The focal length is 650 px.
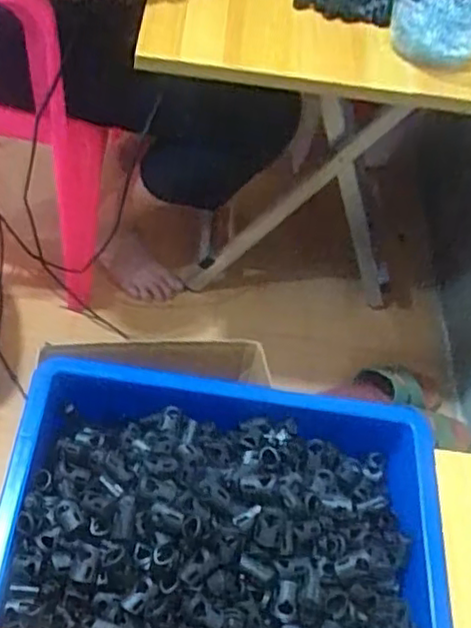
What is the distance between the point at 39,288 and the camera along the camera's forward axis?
3.884ft

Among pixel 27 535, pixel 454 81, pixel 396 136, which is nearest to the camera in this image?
pixel 27 535

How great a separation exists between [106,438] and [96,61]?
69.5 cm

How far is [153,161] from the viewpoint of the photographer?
3.347 feet

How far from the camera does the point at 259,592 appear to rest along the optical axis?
0.318 metres

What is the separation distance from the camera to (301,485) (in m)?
0.373

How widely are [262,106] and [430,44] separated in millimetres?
185

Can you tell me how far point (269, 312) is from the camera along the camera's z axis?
4.277 feet

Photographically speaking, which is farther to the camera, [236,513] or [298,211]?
[298,211]

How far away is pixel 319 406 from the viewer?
0.417 meters

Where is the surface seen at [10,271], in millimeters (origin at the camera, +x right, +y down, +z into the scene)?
(-418, -77, 1200)

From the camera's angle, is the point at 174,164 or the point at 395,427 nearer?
the point at 395,427

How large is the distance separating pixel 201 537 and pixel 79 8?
31.54 inches

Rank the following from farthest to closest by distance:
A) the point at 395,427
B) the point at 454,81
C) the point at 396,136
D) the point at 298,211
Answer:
the point at 396,136
the point at 298,211
the point at 454,81
the point at 395,427

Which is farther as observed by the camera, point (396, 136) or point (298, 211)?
point (396, 136)

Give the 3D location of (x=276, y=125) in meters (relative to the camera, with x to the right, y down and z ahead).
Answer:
(0.042, -0.221, 0.885)

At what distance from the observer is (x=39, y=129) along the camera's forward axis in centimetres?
96.8

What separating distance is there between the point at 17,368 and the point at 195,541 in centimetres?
88.3

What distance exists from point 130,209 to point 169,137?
17.0cm

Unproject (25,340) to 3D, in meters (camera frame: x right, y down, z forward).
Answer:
(-0.378, 0.047, 1.147)

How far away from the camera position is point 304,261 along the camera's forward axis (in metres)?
1.286

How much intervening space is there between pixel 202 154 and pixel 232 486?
705 mm

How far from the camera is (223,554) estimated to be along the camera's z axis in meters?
0.321
